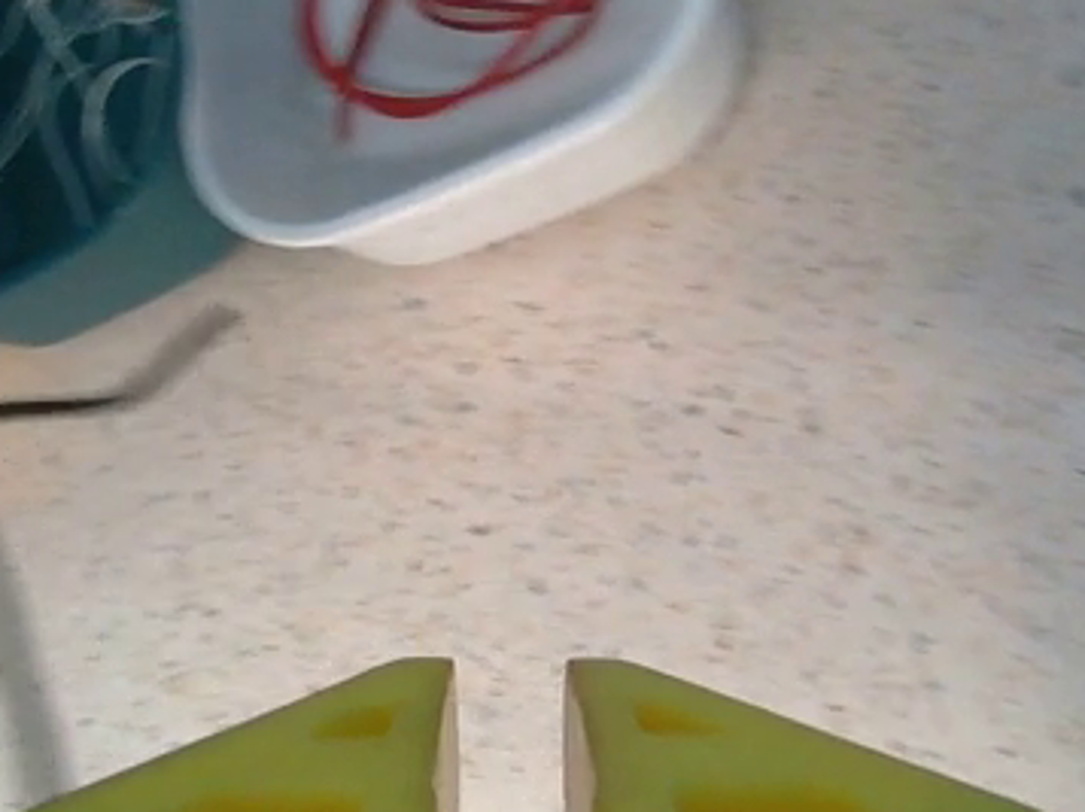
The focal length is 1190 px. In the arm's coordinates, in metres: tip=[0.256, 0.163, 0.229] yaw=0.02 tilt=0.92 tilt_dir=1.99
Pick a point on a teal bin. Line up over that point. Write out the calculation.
Teal bin: at (19, 205)
Where the gripper would land: (939, 726)
Error right in the image ≈ -0.313 m
Error up in the image ≈ 0.191 m
Image right, in the arm's axes = (cos(yaw), sin(yaw)) = (cos(0.02), sin(0.02)) = (1.000, 0.020)
Image up, in the arm's axes = (-sin(yaw), cos(yaw)) = (-0.020, 1.000)
Move = error right * image right + error up * image up = -0.313 * (1.000, 0.020) + 0.191 * (-0.020, 1.000) = (-0.317, 0.185) m
New position = tip + move = (0.256, 0.163) + (-0.317, 0.185) = (-0.061, 0.348) m
Distance to move = sqrt((-0.317)^2 + 0.185^2) = 0.367 m
Already lined up (within 0.02 m)? 0.367 >= 0.02, so no
